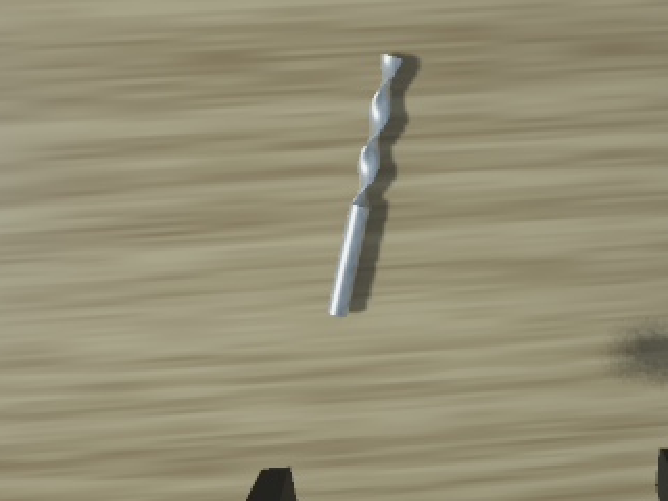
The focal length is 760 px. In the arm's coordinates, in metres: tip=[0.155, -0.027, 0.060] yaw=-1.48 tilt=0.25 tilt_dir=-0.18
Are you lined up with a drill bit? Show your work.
Drill bit: at (362, 201)
Going straight down, the gripper lands at: (450, 356)
Error right in the picture ≈ -0.023 m
Error up in the picture ≈ 0.048 m
Picture right, in the arm's axes = (cos(yaw), sin(yaw)) = (cos(-1.48), sin(-1.48)) = (0.091, -0.996)
Picture up, in the arm's axes = (-sin(yaw), cos(yaw)) = (0.996, 0.091)
Move = error right × picture right + error up × picture up = -0.023 × (0.091, -0.996) + 0.048 × (0.996, 0.091) = (0.046, 0.027) m
New position = tip + move = (0.155, -0.027) + (0.046, 0.027) = (0.201, 0.000) m
Length of the move = √(0.046² + 0.027²) = 0.053 m
Lined up (within 0.02 m)? 0.053 ≥ 0.02, so no
